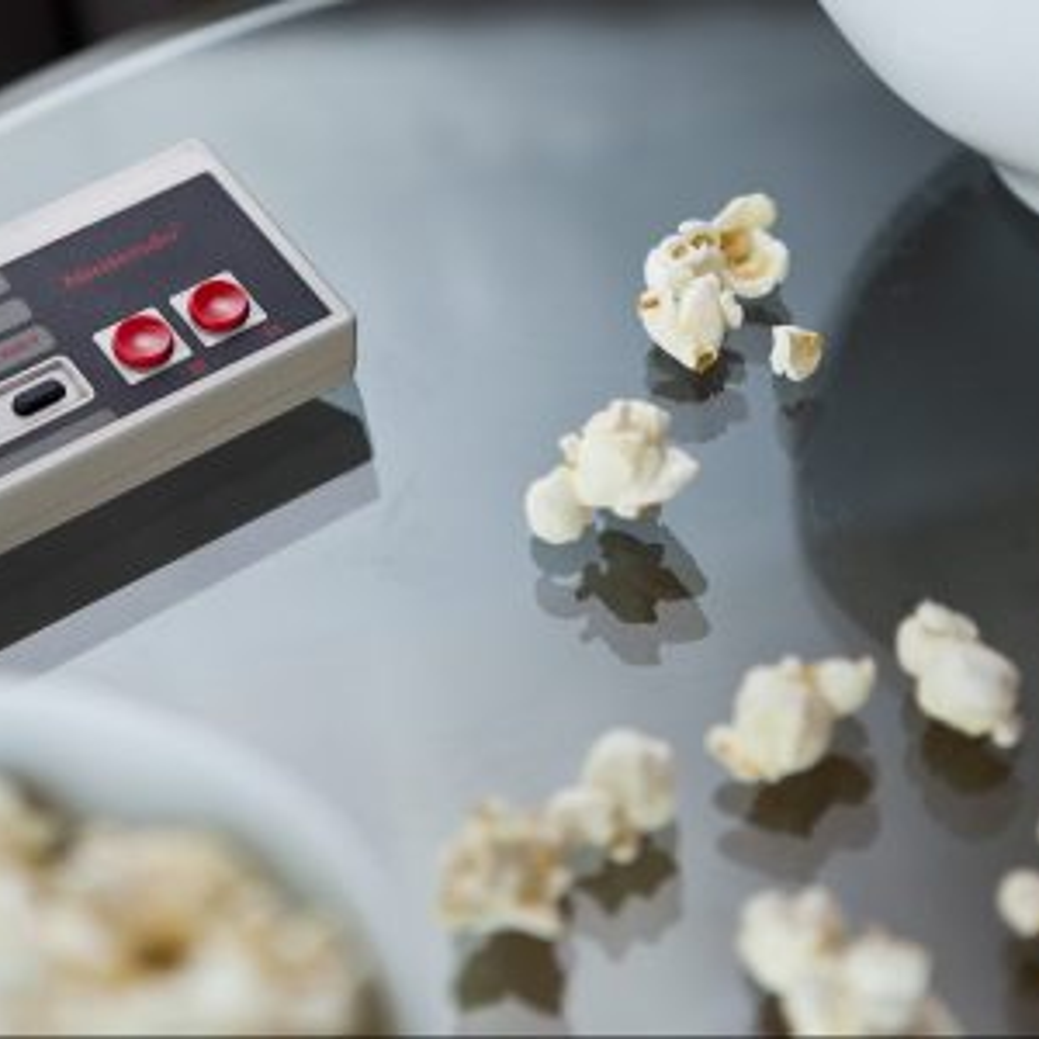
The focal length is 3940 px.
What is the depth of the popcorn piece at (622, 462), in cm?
71.0
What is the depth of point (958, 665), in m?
0.68
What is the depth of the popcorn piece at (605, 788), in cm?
66.4
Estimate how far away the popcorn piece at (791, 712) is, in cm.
67.3
